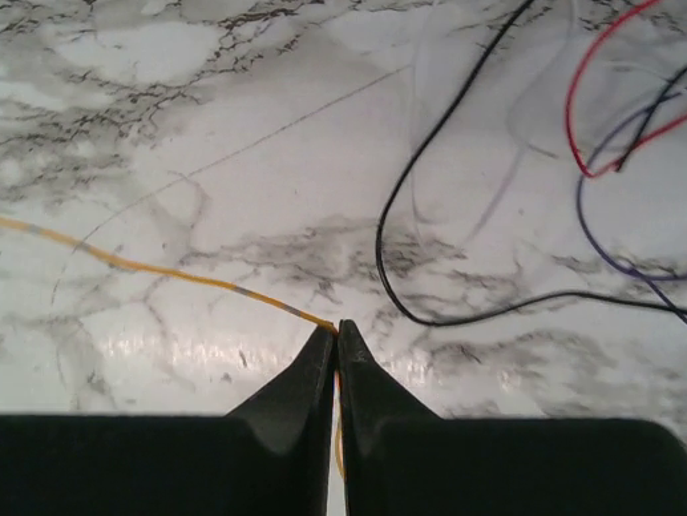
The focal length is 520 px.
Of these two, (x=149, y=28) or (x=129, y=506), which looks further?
(x=149, y=28)

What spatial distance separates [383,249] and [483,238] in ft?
0.150

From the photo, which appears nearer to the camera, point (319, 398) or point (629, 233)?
point (319, 398)

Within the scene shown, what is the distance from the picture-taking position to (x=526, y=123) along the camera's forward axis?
0.224 meters

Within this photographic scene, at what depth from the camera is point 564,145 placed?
0.225 metres

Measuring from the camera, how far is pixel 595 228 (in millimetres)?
232

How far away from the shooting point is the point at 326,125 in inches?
9.17

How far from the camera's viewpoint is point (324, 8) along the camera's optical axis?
221 mm

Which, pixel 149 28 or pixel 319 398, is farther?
pixel 149 28

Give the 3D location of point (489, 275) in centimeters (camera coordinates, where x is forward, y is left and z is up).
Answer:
(24.2, -6.8, -0.8)

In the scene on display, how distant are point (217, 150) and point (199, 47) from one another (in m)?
0.045

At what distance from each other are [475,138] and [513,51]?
0.038 meters

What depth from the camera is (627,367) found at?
0.246 m

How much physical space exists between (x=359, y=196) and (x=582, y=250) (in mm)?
104

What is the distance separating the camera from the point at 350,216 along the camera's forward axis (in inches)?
9.52

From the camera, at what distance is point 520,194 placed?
232 mm

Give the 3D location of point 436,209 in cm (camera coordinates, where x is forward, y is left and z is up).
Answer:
(23.7, -4.2, 2.2)
